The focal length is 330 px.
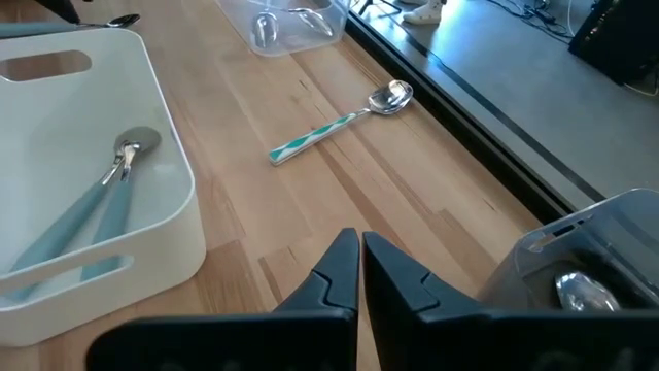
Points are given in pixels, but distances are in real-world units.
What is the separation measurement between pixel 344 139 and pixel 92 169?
21.5 cm

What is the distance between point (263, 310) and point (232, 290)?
0.025 m

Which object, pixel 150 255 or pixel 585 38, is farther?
pixel 585 38

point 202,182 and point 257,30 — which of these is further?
point 257,30

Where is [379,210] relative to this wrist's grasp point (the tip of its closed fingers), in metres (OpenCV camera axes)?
(0.025, 0.003, 0.169)

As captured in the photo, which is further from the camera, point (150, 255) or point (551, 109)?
point (551, 109)

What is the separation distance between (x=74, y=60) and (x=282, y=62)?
21.6 cm

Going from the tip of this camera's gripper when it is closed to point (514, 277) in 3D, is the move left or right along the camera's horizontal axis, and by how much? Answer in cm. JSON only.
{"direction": "right", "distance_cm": 8.4}

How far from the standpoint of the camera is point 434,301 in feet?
0.201

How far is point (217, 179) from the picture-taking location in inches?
11.02

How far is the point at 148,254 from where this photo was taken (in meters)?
0.174

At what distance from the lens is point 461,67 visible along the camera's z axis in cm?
208.1

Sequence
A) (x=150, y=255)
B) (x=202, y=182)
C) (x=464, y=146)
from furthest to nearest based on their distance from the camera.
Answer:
1. (x=464, y=146)
2. (x=202, y=182)
3. (x=150, y=255)

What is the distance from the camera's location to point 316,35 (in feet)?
1.349

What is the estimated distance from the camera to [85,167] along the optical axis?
0.870 feet

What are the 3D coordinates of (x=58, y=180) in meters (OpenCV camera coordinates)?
(-0.215, -0.003, 0.255)

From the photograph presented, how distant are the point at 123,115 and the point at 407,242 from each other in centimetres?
26.3

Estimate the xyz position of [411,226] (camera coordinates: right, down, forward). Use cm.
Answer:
(6.1, 3.3, 27.2)

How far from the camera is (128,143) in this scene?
0.910ft

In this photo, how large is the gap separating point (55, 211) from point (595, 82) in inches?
109.06

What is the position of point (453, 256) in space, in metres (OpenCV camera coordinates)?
(0.091, 0.055, 0.259)

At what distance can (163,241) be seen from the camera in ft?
0.564

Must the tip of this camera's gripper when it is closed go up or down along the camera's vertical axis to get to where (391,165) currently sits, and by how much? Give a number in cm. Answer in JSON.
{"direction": "up", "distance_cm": 3.7}

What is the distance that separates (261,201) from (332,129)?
0.331ft

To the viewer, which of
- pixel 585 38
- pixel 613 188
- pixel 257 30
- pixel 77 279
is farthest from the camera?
pixel 585 38

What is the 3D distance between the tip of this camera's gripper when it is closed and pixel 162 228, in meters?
0.110

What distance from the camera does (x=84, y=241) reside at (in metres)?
0.226
